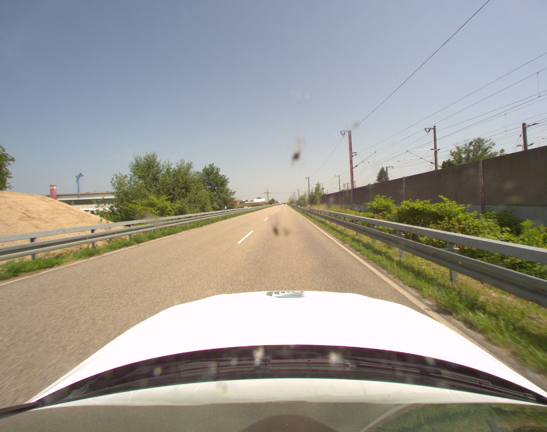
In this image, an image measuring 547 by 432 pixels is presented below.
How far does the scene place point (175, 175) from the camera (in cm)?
2234

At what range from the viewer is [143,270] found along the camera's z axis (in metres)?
5.76

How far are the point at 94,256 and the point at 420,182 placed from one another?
1885 cm

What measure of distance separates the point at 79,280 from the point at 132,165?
755 inches

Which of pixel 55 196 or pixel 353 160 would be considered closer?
pixel 353 160

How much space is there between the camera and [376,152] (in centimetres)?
3309

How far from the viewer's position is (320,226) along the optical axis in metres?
15.0

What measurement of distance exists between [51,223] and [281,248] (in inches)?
408

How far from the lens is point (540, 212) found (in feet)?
28.7

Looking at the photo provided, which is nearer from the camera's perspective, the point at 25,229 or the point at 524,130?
the point at 25,229

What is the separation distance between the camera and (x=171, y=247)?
8.94 m

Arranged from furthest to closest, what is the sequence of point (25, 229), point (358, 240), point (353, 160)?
point (353, 160), point (25, 229), point (358, 240)

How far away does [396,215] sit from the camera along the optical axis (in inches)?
463

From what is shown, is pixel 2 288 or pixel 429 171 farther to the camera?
pixel 429 171

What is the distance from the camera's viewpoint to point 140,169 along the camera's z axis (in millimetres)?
21357

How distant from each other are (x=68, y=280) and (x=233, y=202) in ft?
111

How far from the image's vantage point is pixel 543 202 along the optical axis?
339 inches

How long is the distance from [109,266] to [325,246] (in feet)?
20.6

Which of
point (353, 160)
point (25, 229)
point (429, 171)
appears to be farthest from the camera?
point (353, 160)

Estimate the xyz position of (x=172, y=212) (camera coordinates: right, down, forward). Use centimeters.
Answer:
(-808, -29, 1925)

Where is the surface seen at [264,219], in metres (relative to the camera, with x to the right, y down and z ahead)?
(-0.77, 0.32, 22.09)

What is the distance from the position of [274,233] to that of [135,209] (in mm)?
12568

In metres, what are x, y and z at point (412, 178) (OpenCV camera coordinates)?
(10.63, -2.84, 17.42)
